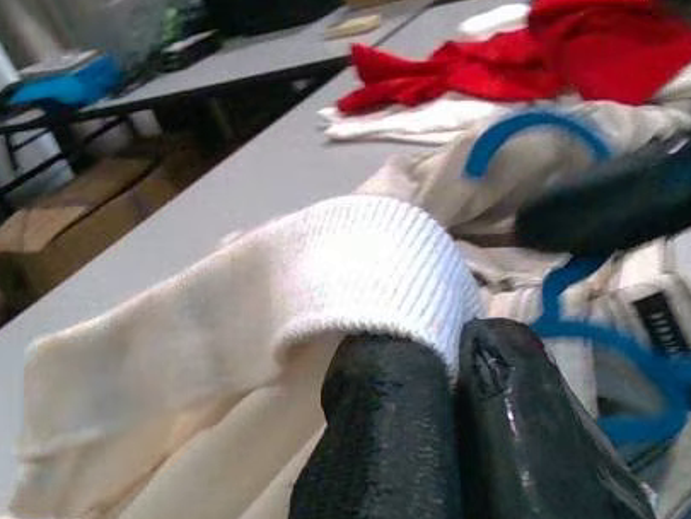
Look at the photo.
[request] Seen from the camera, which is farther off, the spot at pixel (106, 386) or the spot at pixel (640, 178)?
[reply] The spot at pixel (640, 178)
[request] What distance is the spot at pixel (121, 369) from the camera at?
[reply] About 16.3 cm
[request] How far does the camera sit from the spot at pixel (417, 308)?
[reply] About 8.4 cm
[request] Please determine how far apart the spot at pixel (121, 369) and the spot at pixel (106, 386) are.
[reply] About 0.9 cm
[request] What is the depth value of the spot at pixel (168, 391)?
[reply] About 15.2 cm
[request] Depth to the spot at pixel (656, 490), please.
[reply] About 26.9 cm
